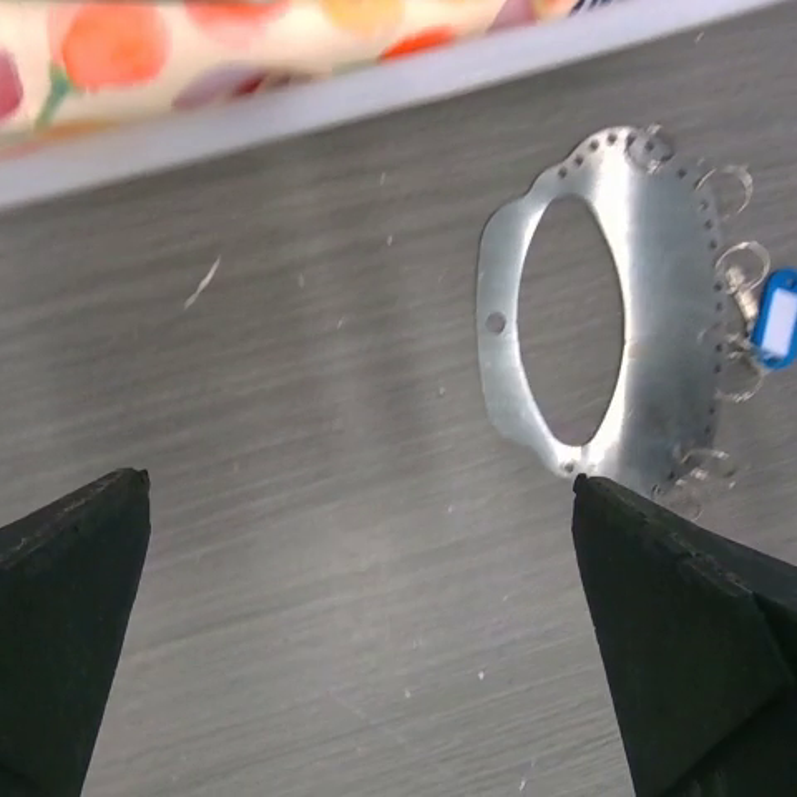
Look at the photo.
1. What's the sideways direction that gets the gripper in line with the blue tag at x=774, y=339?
right
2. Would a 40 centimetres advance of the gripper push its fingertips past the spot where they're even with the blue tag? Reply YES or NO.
YES
